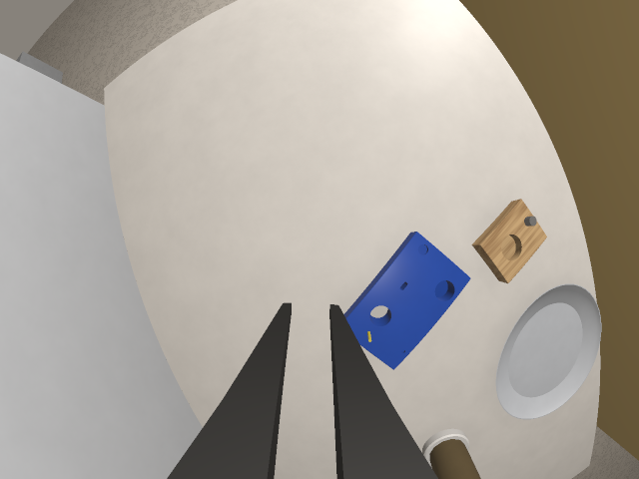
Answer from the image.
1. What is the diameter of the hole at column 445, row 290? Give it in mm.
30 mm
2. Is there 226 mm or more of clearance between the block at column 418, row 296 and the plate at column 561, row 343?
no
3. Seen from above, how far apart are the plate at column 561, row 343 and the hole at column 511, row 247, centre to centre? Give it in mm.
237 mm
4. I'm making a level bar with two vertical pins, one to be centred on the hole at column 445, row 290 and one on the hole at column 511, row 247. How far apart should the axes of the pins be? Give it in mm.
131 mm
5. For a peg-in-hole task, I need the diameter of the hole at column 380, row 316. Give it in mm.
30 mm
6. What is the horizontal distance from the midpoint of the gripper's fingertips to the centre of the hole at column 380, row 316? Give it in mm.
93 mm
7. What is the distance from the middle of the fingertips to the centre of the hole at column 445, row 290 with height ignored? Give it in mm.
152 mm
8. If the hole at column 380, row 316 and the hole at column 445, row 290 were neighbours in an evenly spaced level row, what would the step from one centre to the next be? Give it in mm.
96 mm
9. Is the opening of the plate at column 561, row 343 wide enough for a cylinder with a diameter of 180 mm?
yes
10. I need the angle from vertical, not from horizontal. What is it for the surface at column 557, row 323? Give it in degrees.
90°
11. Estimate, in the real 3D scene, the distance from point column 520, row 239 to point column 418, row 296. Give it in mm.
189 mm
